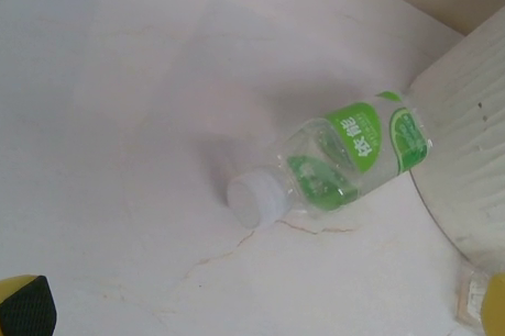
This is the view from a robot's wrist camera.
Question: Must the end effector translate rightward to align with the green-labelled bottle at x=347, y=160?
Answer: yes

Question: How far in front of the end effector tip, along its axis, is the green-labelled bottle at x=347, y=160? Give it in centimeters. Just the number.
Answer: 15.3

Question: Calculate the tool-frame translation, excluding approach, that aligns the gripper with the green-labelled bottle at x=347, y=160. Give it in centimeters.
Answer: 4.9 to the right, then 5.1 down

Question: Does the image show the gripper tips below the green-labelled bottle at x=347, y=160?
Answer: yes

